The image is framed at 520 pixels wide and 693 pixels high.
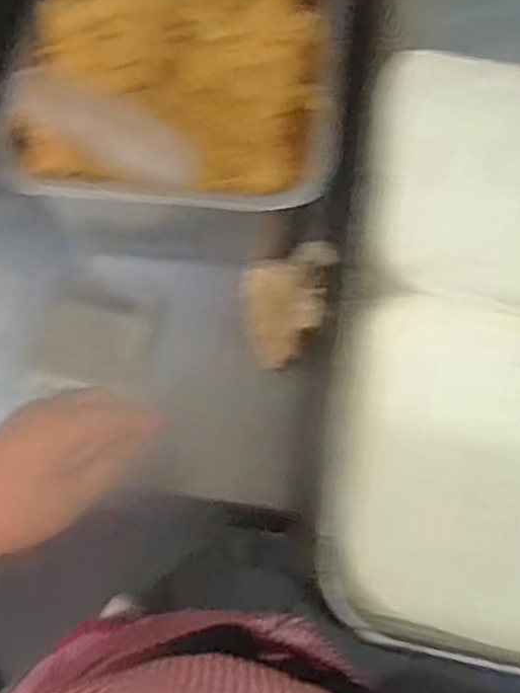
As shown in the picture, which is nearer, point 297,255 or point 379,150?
point 379,150

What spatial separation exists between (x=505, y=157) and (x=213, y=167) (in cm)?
21.6

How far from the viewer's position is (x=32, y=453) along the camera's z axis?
1.162 ft

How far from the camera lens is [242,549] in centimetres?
62.2

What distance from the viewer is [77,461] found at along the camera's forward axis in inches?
14.25

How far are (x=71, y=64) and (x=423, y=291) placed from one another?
32.7cm

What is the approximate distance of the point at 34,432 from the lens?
356mm

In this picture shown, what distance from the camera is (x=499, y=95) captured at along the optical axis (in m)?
0.476

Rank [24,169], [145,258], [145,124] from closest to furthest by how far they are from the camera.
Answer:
[24,169], [145,124], [145,258]

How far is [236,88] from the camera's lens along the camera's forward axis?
545mm

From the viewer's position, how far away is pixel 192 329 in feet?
1.973

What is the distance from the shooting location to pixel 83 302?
0.592 meters

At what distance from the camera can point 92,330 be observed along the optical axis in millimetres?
595

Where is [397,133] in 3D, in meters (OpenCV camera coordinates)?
(0.101, -0.158, 0.476)

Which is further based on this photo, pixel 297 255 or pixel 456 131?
pixel 297 255

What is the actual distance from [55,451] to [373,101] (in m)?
0.339

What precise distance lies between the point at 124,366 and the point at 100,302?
0.064 m

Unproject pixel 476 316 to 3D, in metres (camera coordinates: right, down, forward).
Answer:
(0.147, -0.022, 0.456)

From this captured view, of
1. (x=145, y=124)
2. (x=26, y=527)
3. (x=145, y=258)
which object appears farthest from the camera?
(x=145, y=258)

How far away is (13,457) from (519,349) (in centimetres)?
32.8

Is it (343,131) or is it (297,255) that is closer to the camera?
(343,131)

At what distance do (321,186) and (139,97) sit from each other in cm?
17.4

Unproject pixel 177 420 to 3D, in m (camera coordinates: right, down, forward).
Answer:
(-0.078, 0.069, 0.608)
